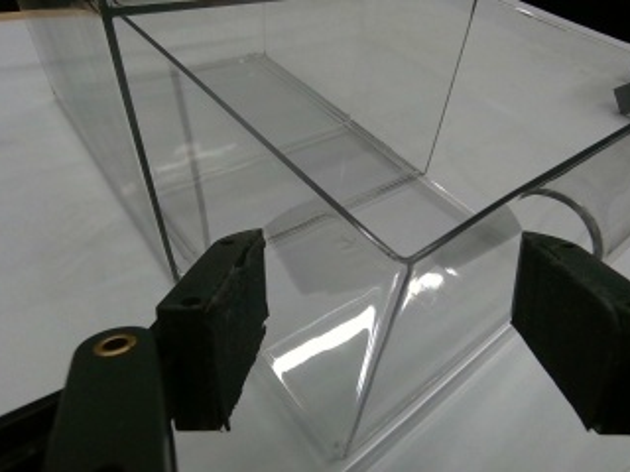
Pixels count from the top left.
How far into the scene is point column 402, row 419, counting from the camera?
roughly 6.0 inches
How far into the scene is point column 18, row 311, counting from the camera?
roughly 6.9 inches
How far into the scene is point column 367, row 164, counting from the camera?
roughly 10.4 inches
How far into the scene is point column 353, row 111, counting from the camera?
roughly 11.5 inches
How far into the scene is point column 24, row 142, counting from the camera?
roughly 9.9 inches
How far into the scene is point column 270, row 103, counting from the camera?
roughly 12.0 inches
